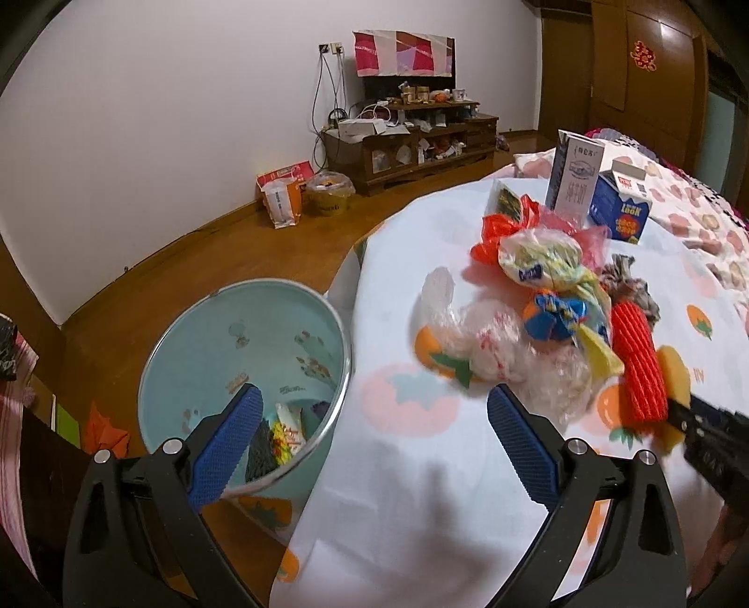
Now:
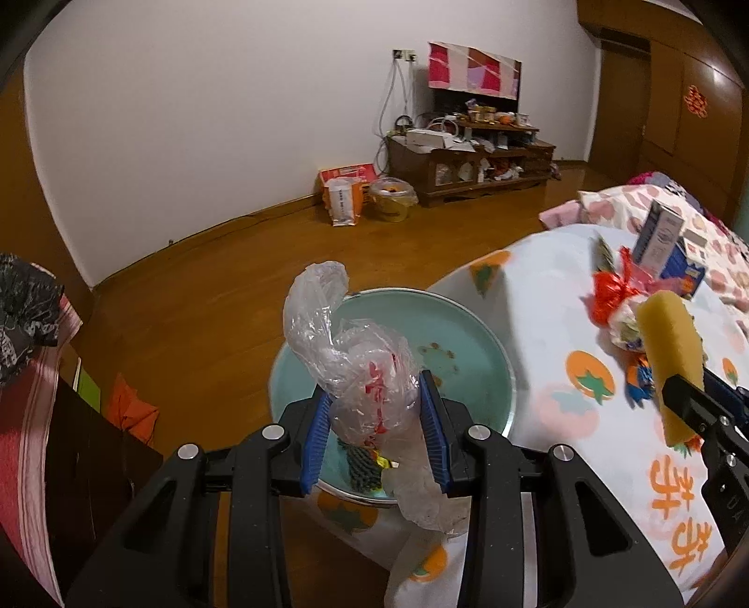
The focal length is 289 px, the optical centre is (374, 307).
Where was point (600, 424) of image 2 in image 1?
[459, 418]
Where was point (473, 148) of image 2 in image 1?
[408, 130]
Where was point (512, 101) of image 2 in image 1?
[448, 78]
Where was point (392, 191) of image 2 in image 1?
[328, 185]
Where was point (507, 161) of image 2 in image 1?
[448, 138]
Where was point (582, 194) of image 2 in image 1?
[517, 157]
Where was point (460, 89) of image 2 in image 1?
[391, 74]
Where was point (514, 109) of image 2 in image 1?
[450, 86]
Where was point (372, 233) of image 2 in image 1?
[315, 229]
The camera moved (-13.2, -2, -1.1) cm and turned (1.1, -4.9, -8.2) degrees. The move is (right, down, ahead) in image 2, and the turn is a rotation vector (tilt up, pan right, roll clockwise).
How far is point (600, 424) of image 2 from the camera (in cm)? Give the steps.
Same point in image 1: (459, 418)
Lens distortion: too large to triangulate
Depth ≈ 17.3 cm
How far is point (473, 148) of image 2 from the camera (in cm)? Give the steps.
Same point in image 1: (408, 130)
Lens distortion: too large to triangulate
Depth ≈ 156.1 cm
